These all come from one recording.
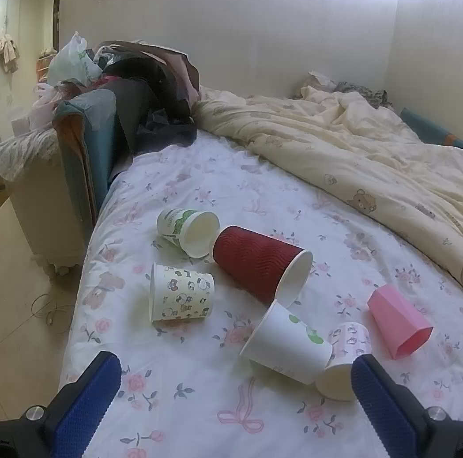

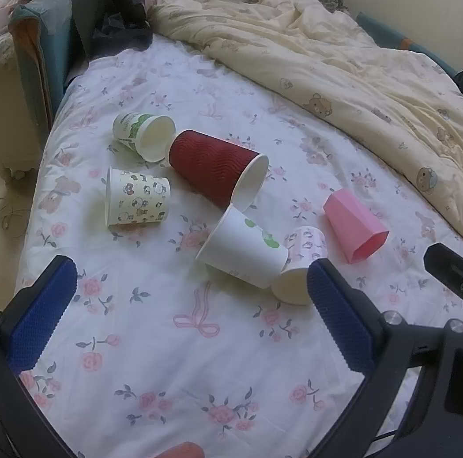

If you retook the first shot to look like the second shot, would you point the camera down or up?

down

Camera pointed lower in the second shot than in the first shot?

yes

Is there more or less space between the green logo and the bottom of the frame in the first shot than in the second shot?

less

